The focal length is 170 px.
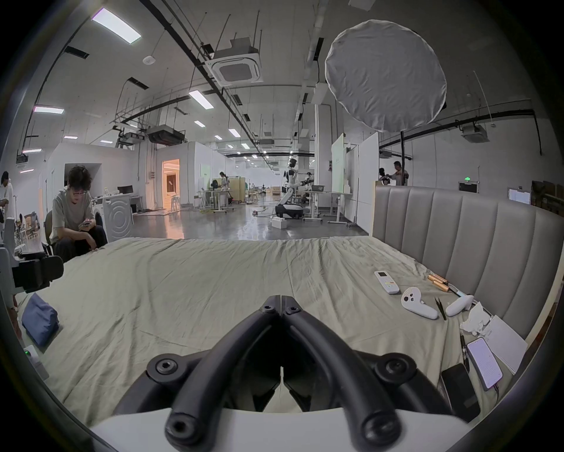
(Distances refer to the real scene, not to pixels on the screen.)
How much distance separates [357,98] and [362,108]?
0.08 metres

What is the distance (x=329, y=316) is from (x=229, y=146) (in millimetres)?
8443

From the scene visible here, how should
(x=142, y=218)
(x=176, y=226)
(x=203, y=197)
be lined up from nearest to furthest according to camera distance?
(x=176, y=226), (x=142, y=218), (x=203, y=197)

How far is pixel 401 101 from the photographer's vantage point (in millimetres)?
691

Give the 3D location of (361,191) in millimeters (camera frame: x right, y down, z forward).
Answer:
(1583, -698, 3065)

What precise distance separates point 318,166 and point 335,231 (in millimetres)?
3266

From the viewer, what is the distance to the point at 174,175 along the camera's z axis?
637.6 centimetres

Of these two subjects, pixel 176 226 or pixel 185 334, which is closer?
pixel 185 334

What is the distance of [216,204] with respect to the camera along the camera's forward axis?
615.3 centimetres

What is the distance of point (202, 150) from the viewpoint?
653.1 centimetres

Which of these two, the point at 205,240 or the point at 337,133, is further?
the point at 337,133

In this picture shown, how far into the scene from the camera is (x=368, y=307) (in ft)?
1.30

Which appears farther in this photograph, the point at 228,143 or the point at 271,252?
the point at 228,143

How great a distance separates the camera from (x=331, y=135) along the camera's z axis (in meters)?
5.38

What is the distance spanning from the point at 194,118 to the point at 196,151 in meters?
1.66

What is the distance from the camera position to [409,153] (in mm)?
6280

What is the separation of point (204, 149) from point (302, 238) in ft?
21.80

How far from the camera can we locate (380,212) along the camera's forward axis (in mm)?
918

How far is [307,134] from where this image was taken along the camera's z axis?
262.08 inches

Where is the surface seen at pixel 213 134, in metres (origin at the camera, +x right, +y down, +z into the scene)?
(-3.327, -4.389, 6.825)

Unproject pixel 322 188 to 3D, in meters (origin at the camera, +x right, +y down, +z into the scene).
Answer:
(1.030, -0.954, 4.072)

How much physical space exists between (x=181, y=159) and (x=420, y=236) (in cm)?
802.6

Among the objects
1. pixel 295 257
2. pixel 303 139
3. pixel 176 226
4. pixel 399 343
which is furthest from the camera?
pixel 303 139
